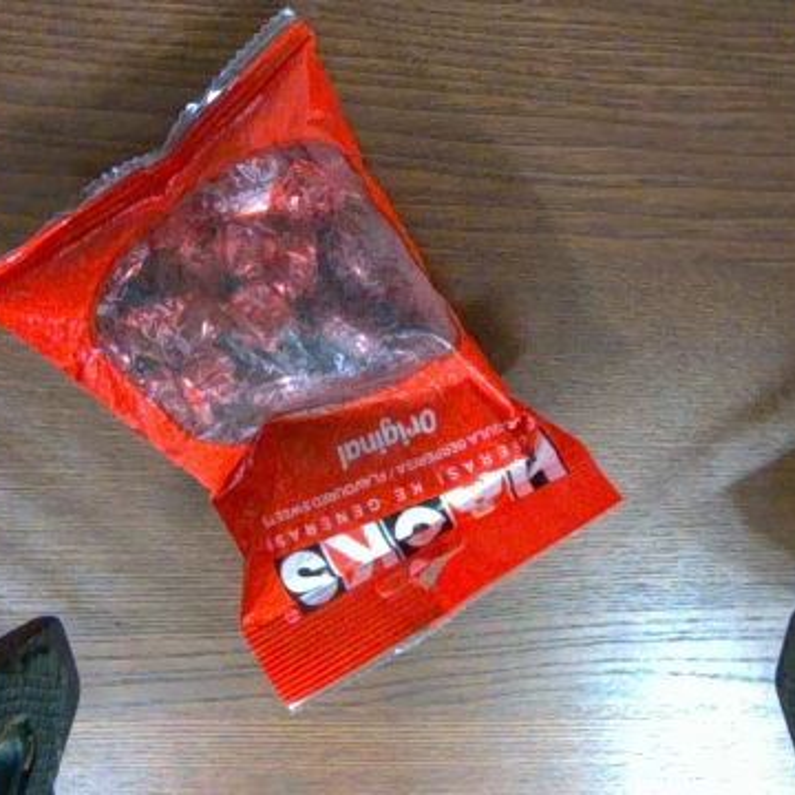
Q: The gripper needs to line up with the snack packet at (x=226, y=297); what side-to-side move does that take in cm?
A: left 5.2 centimeters
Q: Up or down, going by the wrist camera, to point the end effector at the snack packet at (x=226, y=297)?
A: up
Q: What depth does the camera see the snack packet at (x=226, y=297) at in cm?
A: 18.2 centimeters
